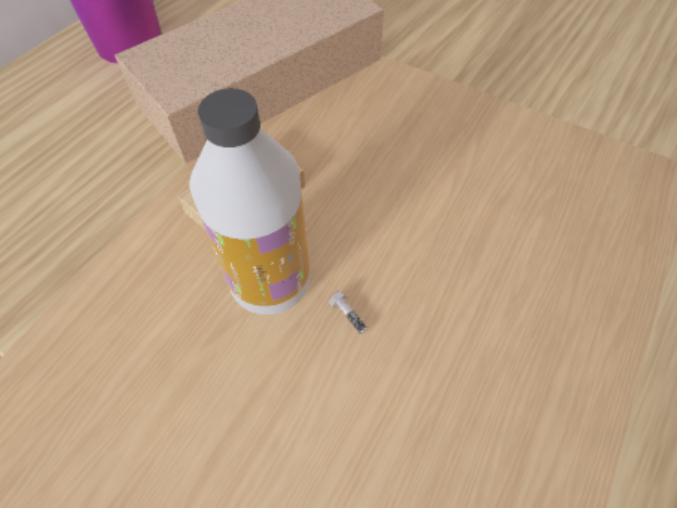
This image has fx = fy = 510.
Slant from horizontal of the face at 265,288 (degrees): 90 degrees
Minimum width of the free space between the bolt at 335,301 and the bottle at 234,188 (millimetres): 21 mm
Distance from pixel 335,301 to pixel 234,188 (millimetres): 141 mm
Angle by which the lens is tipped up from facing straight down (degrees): 32 degrees
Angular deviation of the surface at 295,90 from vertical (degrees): 0 degrees
